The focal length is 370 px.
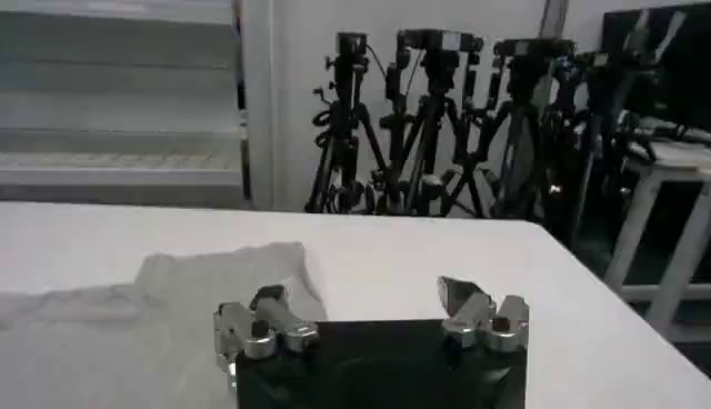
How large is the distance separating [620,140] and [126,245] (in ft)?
3.90

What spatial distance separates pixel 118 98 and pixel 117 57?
12.2cm

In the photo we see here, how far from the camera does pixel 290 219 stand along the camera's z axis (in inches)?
20.54

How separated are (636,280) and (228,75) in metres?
1.58

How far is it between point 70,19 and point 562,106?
145.7 cm

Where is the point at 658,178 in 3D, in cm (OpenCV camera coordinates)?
(85.8, -9.5, 104.7)

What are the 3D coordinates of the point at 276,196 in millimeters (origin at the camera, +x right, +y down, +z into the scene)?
(-340, -63, 1494)

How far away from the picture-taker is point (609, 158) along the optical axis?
3.457 ft

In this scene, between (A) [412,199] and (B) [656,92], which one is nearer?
(A) [412,199]

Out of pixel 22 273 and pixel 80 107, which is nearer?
pixel 22 273

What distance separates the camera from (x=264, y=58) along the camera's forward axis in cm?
116.4

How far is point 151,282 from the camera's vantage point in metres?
0.37

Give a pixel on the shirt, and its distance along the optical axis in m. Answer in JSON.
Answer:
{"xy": [167, 300], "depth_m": 0.349}

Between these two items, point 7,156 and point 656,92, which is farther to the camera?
point 656,92

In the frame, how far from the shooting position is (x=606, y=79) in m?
1.08

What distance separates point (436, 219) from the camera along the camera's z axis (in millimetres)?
542

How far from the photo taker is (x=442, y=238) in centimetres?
49.3

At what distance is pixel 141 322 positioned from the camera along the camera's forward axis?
319 mm
